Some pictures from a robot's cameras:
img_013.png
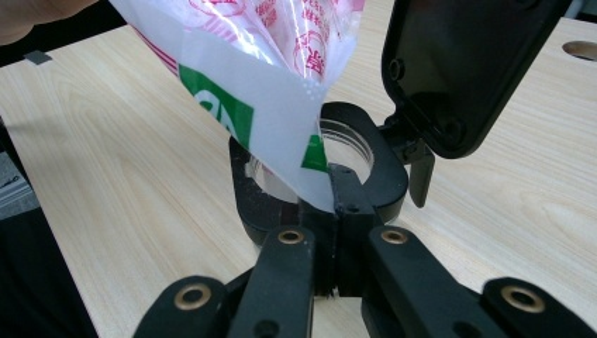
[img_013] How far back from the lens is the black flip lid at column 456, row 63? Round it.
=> 11 centimetres
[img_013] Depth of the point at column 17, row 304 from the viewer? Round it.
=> 27 centimetres
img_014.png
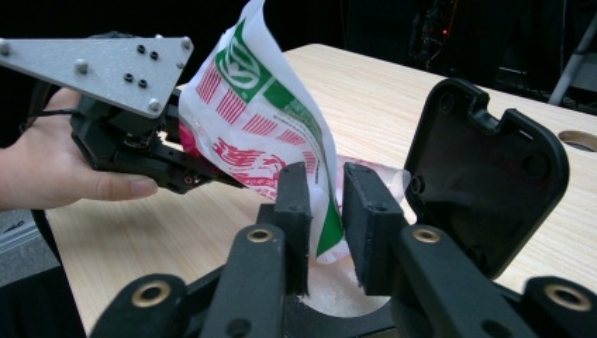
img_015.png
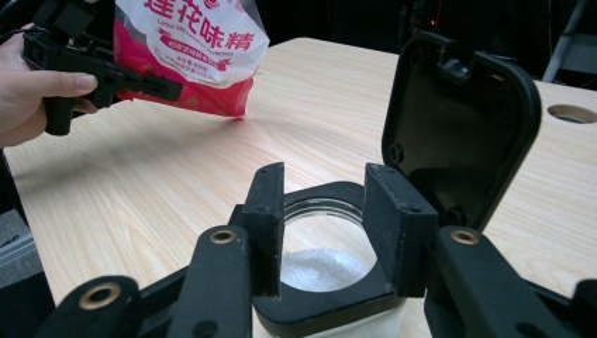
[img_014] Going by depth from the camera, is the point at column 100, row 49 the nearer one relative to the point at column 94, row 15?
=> Yes
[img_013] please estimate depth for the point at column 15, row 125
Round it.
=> 32 centimetres
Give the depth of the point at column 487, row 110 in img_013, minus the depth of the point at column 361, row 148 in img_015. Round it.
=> -25 centimetres
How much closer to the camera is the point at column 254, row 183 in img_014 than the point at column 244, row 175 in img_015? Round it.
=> 15 centimetres
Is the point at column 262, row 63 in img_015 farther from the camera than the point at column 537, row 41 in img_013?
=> Yes
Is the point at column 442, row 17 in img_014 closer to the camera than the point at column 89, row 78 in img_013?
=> No
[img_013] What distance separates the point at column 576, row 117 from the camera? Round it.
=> 27 centimetres
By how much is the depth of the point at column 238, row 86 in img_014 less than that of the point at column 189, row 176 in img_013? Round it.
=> 12 centimetres
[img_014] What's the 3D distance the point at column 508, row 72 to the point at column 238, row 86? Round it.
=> 218 centimetres
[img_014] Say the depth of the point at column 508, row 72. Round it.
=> 180 centimetres
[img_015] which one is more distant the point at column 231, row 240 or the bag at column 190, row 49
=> The bag at column 190, row 49
